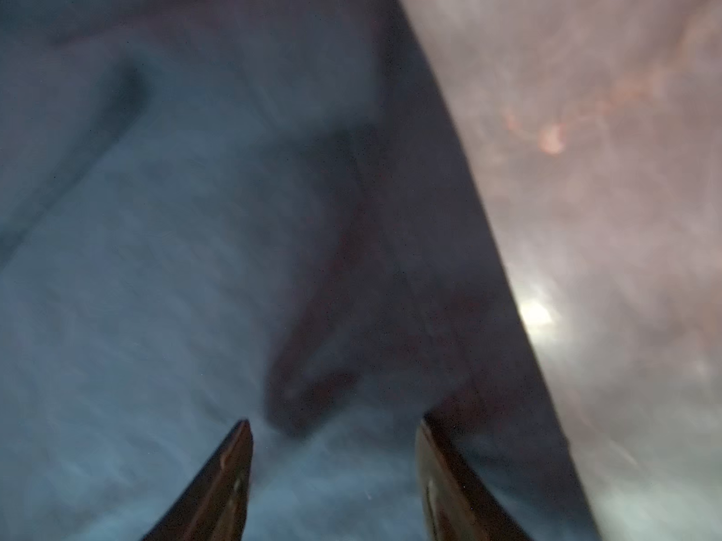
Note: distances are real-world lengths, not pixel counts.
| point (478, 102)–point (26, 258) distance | 14.6 centimetres. |
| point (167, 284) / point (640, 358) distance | 13.2 centimetres. |
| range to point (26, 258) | 9.1 centimetres. |
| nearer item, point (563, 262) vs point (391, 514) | Point (563, 262). |
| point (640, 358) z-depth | 8.4 centimetres. |
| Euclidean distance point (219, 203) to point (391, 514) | 11.3 centimetres. |
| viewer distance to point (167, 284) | 9.1 centimetres. |
